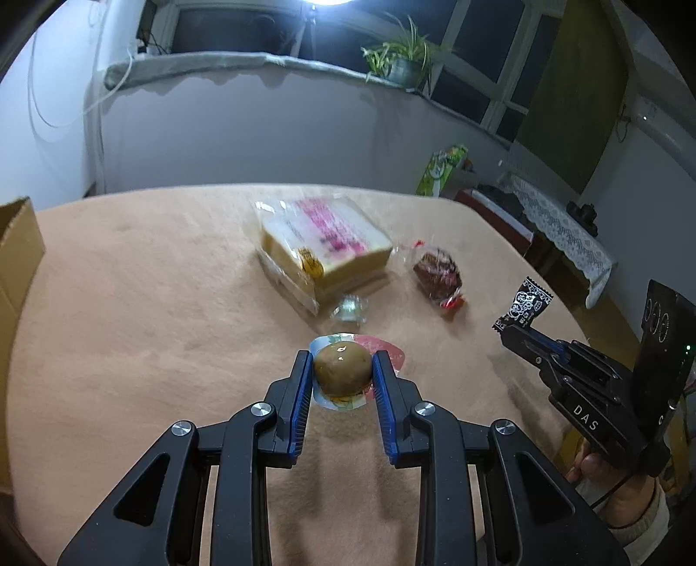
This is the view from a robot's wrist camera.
Q: The spot at pixel [285, 267] or the spot at pixel [191, 413]: which one is farther away from the camera? Reply in plain English.
A: The spot at pixel [285, 267], I'd say.
Q: Depth of the spot at pixel [492, 248] from the viewer? Measure in centimetres. Reply in plain English.
A: About 37 cm.
Q: Work out how far the spot at pixel [415, 501] is from the camera's viewpoint. Measure in centimetres. Reply in plain English.
A: That's 11 cm.
Q: Estimate depth: the spot at pixel [372, 115]. Measure in centimetres. Reply in plain English.
A: It's about 68 cm away.
